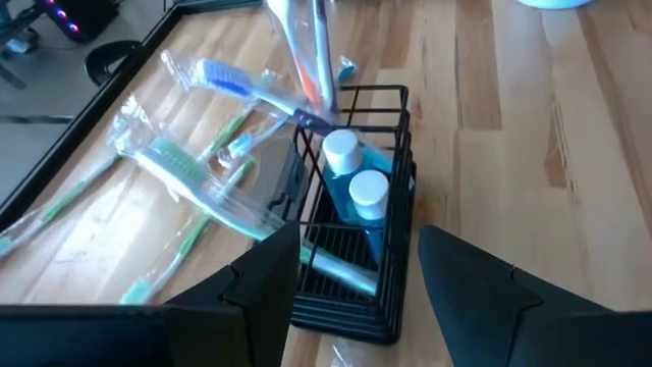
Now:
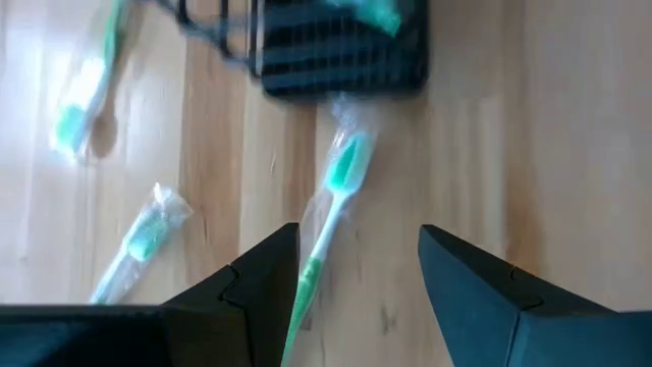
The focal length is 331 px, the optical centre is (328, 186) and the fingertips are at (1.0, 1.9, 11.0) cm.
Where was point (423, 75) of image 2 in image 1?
[397, 331]
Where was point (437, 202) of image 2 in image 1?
out of view
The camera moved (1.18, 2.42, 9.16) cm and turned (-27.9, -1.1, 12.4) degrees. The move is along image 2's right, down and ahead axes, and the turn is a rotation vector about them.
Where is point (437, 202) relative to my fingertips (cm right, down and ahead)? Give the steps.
Match in image 1: out of view, so can't triangulate
Estimated depth ≈ 15.5 cm
Right of the camera = (x - centre x) * depth / focal length = (437 - 328) * 15.5 / 331 = 5.1 cm
Down from the camera = (y - centre y) * depth / focal length = (202 - 186) * 15.5 / 331 = 0.7 cm
From the fingertips = (right, down, depth) - fingertips = (5.1, 0.7, 15.5) - (1.0, 1.9, 11.0) = (4.1, -1.2, 4.5) cm
Would the fingertips close on that exact spot? no
